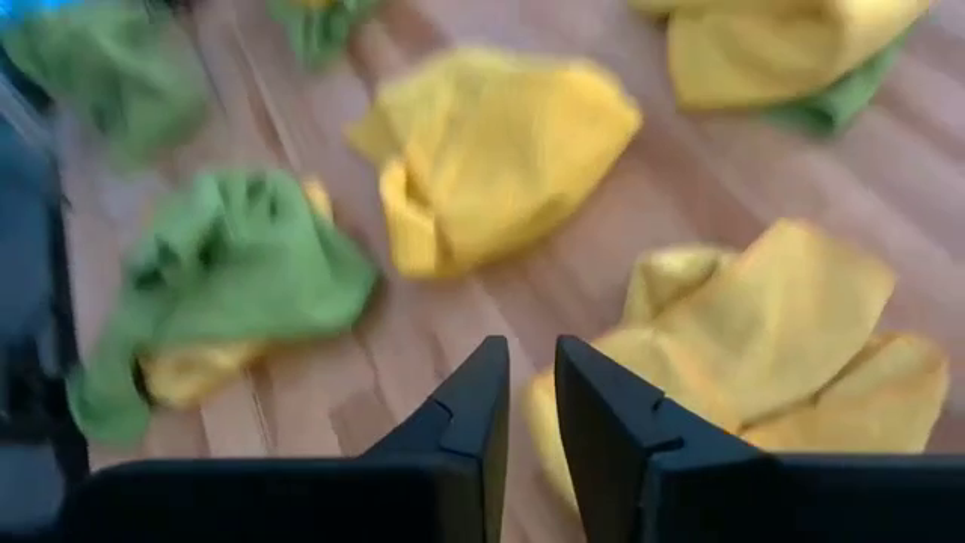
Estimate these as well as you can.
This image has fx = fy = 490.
measured fingertip distance to the bright yellow microfiber towel @ <493, 136>: 8.8 in
the green towel @ <246, 270> sideways distance from gripper: Left: 6.9 in
